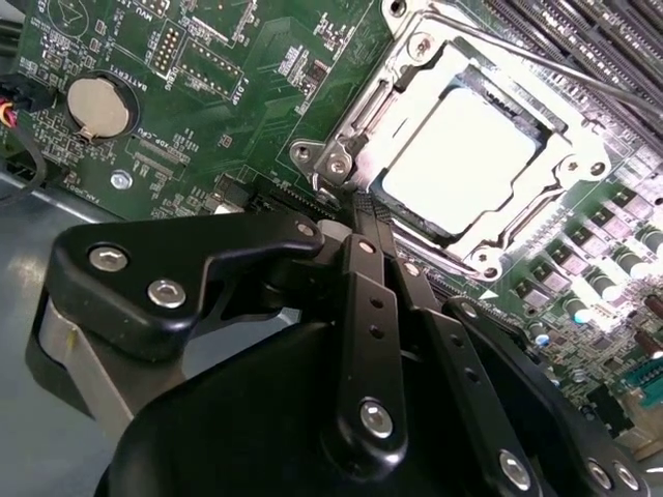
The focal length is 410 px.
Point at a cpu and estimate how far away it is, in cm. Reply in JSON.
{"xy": [455, 156], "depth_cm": 14.0}
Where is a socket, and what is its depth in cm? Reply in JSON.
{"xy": [342, 145], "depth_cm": 14.2}
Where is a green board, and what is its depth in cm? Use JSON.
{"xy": [207, 94], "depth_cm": 13.9}
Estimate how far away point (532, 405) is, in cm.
8.9
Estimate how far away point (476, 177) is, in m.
0.146
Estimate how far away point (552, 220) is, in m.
0.162
